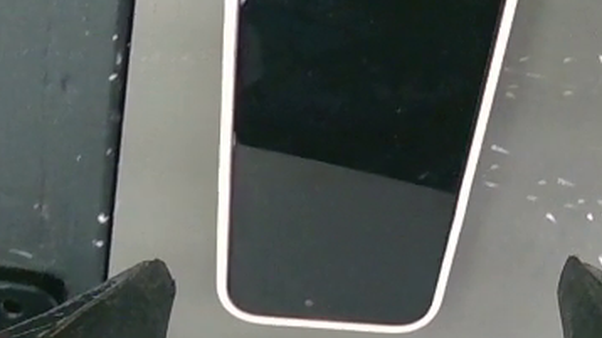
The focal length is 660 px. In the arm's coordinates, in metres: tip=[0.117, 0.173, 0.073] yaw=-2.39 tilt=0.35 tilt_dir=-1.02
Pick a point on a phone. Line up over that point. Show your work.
Phone: pixel (375, 76)
Going straight down, the gripper lands at: (354, 163)
Gap right in the picture ≈ 0.006 m
Gap up in the picture ≈ 0.027 m
Picture right, in the arm's axes = (cos(yaw), sin(yaw)) = (cos(-2.39), sin(-2.39)) = (-0.731, -0.683)
Picture up, in the arm's axes = (-sin(yaw), cos(yaw)) = (0.683, -0.731)
Move = gap right * picture right + gap up * picture up = 0.006 * (-0.731, -0.683) + 0.027 * (0.683, -0.731) = (0.014, -0.024) m
Target = tip + move = (0.117, 0.173) + (0.014, -0.024) = (0.131, 0.149) m
Length of the move = sqrt(0.014^2 + (-0.024)^2) = 0.028 m
Lined up already (within 0.02 m)? 0.028 >= 0.02, so no
